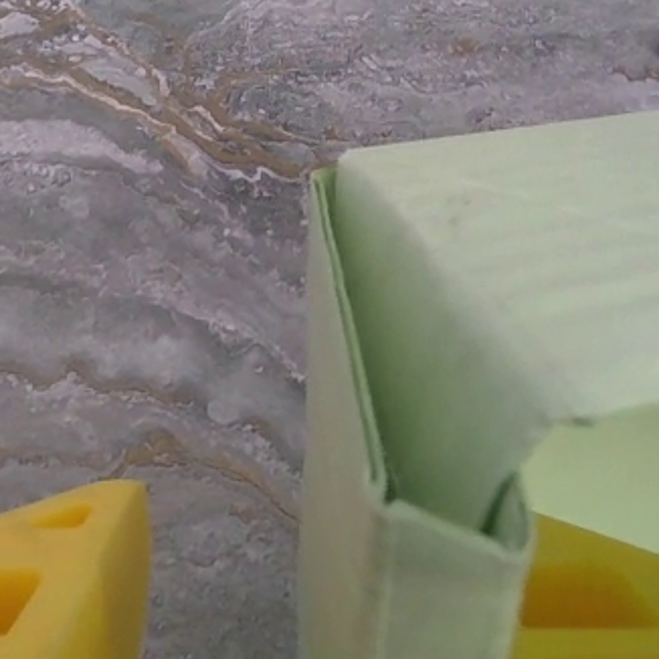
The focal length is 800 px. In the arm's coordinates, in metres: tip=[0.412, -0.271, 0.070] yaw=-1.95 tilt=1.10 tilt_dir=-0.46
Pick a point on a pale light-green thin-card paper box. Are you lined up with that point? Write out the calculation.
Pale light-green thin-card paper box: pixel (613, 324)
Going straight down, the gripper lands at: (267, 524)
Offset right in the image ≈ 0.020 m
Offset up in the image ≈ 0.002 m
Image right, in the arm's axes = (cos(yaw), sin(yaw)) = (cos(-1.95), sin(-1.95)) = (-0.370, -0.929)
Image up, in the arm's axes = (-sin(yaw), cos(yaw)) = (0.929, -0.370)
Move = offset right × image right + offset up × image up = 0.020 × (-0.370, -0.929) + 0.002 × (0.929, -0.370) = (-0.006, -0.019) m
Goal = tip + move = (0.412, -0.271) + (-0.006, -0.019) = (0.406, -0.290) m
Distance to move = √((-0.006)² + (-0.019)²) = 0.01992 m
Lined up (within 0.02 m)? 0.01992 < 0.02, so yes
